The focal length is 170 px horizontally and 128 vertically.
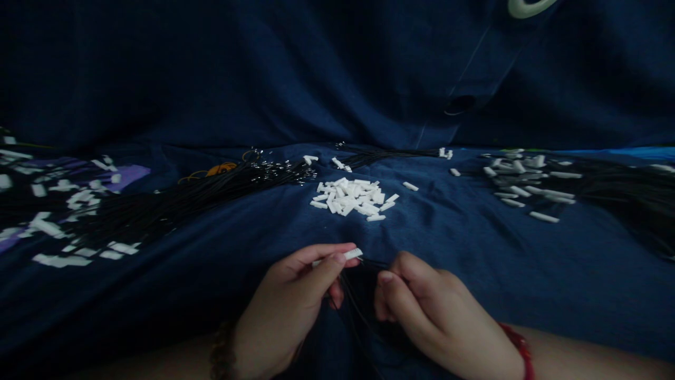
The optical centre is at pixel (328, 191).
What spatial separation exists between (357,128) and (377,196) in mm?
216

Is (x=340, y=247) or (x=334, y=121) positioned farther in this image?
(x=334, y=121)

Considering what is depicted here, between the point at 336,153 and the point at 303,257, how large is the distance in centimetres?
32.2

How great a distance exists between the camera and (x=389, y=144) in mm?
404

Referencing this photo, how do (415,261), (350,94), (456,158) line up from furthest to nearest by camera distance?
1. (456,158)
2. (350,94)
3. (415,261)

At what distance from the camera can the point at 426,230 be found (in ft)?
0.81

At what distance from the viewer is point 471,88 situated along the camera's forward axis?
303 mm

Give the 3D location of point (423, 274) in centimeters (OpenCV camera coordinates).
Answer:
(7.4, 8.6, 13.0)

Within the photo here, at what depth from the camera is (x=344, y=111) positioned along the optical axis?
1.143ft

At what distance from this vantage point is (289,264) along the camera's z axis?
6.22 inches

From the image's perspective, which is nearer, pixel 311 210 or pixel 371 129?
pixel 311 210

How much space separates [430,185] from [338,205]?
7.62 inches

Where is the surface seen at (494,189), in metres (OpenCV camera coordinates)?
(0.329, -0.006, 0.333)

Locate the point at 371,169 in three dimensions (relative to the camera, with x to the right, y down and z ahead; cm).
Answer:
(9.4, -6.4, 36.6)

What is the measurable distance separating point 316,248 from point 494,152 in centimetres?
55.4

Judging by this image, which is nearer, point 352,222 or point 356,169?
point 352,222

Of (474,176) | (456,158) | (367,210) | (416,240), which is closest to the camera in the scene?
(416,240)

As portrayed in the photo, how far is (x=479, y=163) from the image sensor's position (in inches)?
15.71

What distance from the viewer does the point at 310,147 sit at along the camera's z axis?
0.41 metres

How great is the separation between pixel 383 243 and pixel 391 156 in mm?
273

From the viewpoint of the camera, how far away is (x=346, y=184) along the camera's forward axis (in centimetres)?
30.8

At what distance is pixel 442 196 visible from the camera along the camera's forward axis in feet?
0.99

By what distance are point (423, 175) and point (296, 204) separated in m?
0.27
